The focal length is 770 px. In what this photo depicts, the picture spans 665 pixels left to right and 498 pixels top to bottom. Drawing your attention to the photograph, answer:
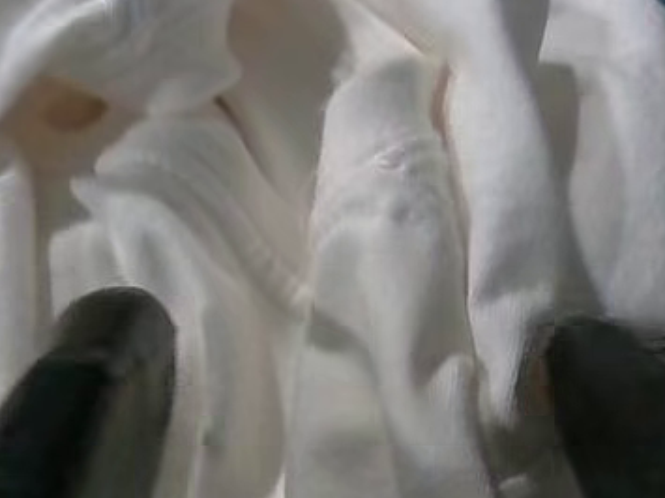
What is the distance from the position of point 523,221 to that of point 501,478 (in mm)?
37

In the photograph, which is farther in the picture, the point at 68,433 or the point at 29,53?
the point at 29,53

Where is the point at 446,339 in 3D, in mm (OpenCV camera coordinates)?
(15, 12, 102)

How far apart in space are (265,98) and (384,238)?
5.7cm

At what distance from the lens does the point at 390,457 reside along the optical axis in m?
0.095

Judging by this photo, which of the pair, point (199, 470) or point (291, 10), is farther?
point (291, 10)

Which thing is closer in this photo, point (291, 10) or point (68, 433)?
point (68, 433)

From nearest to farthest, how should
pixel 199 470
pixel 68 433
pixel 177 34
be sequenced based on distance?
pixel 68 433 → pixel 199 470 → pixel 177 34

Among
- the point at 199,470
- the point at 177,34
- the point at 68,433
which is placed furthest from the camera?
the point at 177,34

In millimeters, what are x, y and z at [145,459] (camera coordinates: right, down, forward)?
(-21, 24, 83)

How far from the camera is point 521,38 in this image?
13.1 cm

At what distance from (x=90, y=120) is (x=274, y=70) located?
3.8cm

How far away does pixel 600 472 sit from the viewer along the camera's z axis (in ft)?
0.271

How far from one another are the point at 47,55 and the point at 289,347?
0.221ft

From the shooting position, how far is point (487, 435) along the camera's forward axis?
98mm

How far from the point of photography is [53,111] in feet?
0.478

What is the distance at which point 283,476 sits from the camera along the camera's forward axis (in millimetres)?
110

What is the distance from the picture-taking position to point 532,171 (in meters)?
0.114

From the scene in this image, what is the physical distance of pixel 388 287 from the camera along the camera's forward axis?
0.351 ft

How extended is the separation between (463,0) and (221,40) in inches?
1.91

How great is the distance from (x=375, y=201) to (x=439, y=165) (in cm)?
1.2

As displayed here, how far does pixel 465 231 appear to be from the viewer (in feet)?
0.375

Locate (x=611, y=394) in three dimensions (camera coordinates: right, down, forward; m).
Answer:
(0.031, 0.016, 0.084)
